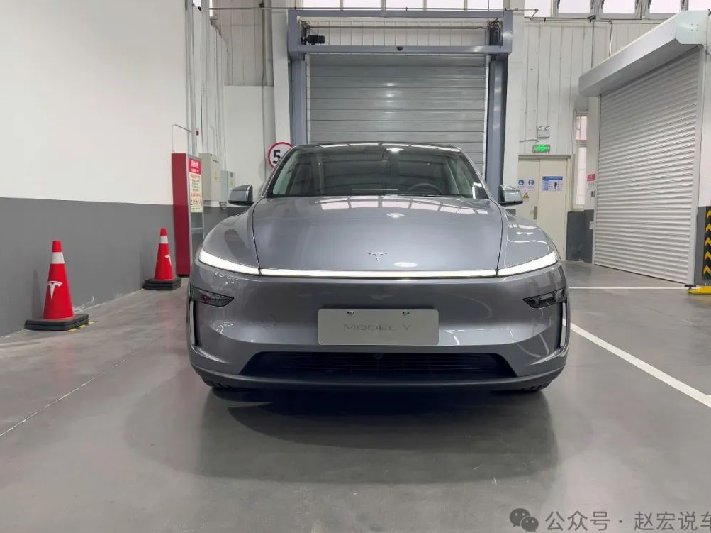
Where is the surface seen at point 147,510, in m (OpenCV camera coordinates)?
(-0.63, 0.74, 1.63)

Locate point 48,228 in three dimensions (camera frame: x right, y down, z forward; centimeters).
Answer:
(-249, -31, 436)

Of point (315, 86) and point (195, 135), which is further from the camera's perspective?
point (315, 86)

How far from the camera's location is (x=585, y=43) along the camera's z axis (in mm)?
10336

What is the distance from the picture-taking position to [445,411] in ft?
7.80

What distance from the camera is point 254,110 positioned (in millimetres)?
10265

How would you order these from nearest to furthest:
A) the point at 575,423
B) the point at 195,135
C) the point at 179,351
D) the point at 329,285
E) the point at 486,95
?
1. the point at 329,285
2. the point at 575,423
3. the point at 179,351
4. the point at 195,135
5. the point at 486,95

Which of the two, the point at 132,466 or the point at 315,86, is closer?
the point at 132,466

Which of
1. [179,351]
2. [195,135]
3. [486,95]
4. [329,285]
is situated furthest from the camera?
[486,95]

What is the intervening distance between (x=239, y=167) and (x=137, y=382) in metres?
8.10

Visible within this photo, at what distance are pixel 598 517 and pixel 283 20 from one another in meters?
9.83

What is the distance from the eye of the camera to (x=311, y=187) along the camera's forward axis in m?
2.93

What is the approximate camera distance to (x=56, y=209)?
14.6 ft

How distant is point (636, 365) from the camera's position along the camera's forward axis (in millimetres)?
3168

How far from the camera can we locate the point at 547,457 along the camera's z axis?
1982 millimetres

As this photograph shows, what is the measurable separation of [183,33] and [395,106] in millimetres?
3842

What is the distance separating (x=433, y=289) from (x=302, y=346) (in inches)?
19.4

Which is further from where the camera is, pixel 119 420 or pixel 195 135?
pixel 195 135

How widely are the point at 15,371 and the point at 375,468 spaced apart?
2293 mm

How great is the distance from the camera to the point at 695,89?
6831 millimetres

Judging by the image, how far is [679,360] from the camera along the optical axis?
130 inches

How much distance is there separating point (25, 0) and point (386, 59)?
21.6 feet

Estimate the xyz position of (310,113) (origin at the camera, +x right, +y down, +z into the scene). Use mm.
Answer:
(-832, -2859, 9955)
